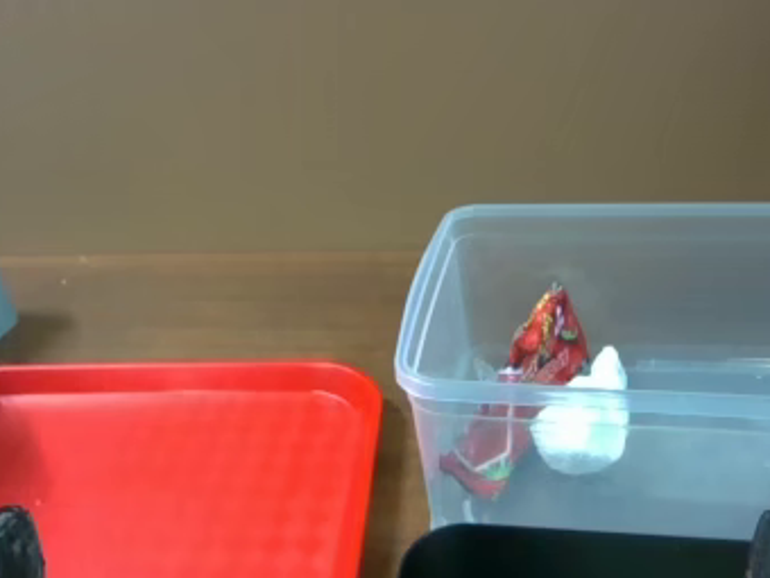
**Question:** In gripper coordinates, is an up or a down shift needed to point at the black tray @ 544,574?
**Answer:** For pointing at the black tray @ 544,574, the required vertical shift in gripper coordinates is down.

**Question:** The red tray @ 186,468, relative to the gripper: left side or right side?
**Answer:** I'd say left.

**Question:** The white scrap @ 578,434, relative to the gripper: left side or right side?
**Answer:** I'd say right.

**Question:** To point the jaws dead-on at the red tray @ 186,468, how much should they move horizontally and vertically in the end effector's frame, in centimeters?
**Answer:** To center the red tray @ 186,468 on the tool axis, the gripper moves 11.3 cm to the left and 18.7 cm down.

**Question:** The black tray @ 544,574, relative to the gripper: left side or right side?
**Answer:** I'd say right.

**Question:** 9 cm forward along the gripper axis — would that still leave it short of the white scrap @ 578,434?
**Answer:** yes

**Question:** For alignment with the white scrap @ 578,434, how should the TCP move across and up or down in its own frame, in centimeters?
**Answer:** Shift 6.5 cm to the right and 8.9 cm down.

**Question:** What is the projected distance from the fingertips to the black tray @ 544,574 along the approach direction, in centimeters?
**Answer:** Close to 14.3 cm.

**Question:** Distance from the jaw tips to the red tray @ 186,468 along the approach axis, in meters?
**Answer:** That'd be 0.243 m.

